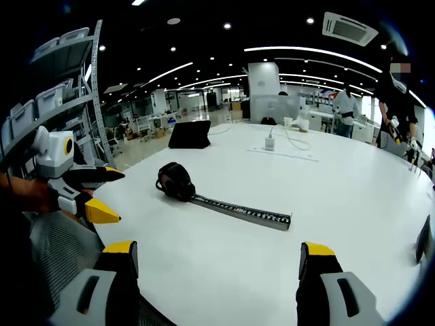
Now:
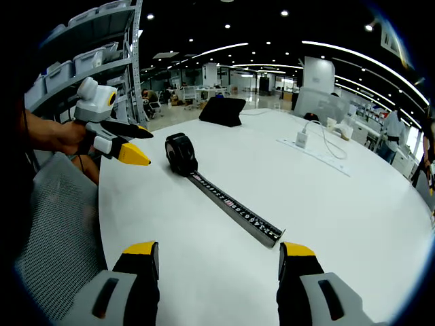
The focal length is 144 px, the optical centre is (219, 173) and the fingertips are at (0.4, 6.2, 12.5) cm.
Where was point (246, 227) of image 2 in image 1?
[261, 223]
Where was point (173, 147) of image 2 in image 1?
[170, 176]
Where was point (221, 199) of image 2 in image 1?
[231, 209]
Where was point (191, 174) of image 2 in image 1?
[192, 197]
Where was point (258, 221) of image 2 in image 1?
[269, 215]
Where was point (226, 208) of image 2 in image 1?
[238, 215]
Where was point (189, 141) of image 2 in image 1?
[184, 168]
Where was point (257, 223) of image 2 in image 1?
[268, 216]
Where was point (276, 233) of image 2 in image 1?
[286, 218]
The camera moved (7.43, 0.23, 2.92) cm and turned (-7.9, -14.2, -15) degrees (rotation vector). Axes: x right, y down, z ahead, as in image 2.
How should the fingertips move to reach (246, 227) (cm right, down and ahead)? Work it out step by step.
Match in image 1: (261, 223)
Lens distortion: small
Corrected for the turn = (261, 223) rotated by (7.9, 14.2, 15) degrees = (287, 220)
Parallax in x = 287 - 246 = 41 px
Pixels from centre = 287 - 219 = 68 px
Depth = (focal length × move right - pixels from centre × move ahead) / parallax = (144 × 7.43 - 68 × 2.92) / 41 = (1069.92 - 198.56) / 41 = 871.36 / 41 = 21.3 cm
Right of the camera ≈ 4.3 cm
Down from the camera ≈ 8.4 cm
Offset = (right, down, depth) - fingertips = (4.3, 8.4, 21.3) - (0.4, 6.2, 12.5) = (3.9, 2.2, 8.8) cm
Is that point where the fingertips would close? no
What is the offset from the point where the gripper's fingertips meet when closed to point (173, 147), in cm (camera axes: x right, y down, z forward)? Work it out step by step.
Match in image 1: (170, 176)
Lens distortion: small
Corrected for the turn = (170, 176) rotated by (7.9, 14.2, 15) degrees = (210, 149)
Parallax in x = 210 - 173 = 37 px
Pixels from centre = 210 - 219 = -9 px
Depth = (focal length × move right - pixels from centre × move ahead) / parallax = (144 × 7.43 - (-9) × 2.92) / 37 = (1069.92 - (-26.28)) / 37 = 1096.2 / 37 = 29.6 cm
Right of the camera ≈ -9.8 cm
Down from the camera ≈ -5.8 cm
Offset = (right, down, depth) - fingertips = (-9.8, -5.8, 29.6) - (0.4, 6.2, 12.5) = (-10.2, -12.0, 17.1) cm
Is that point where the fingertips would close? no
